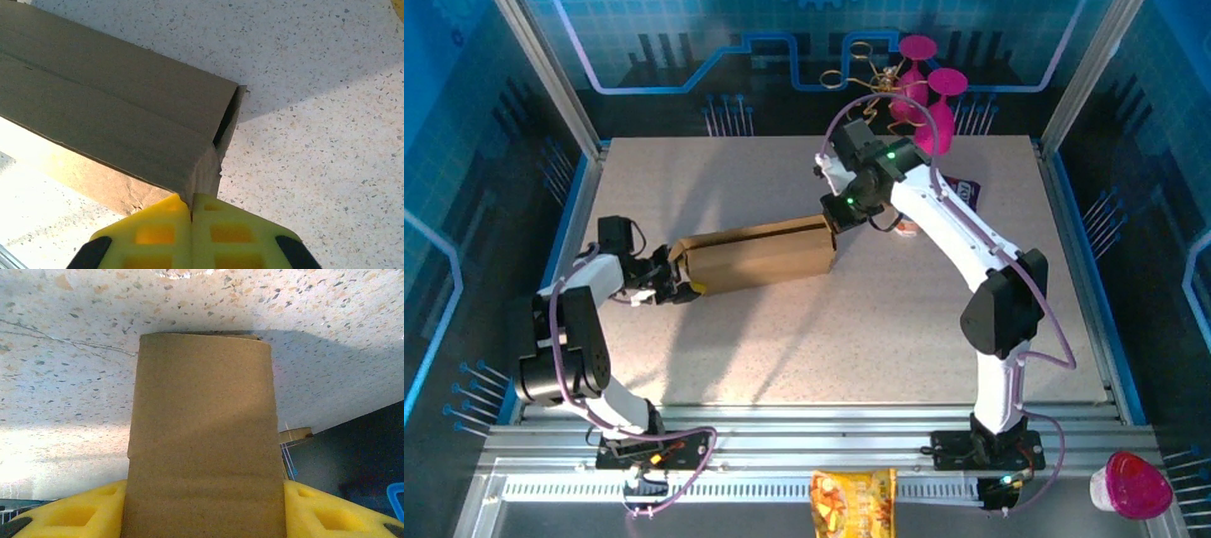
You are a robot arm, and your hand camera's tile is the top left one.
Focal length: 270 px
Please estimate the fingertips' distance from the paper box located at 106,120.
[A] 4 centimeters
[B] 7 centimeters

B

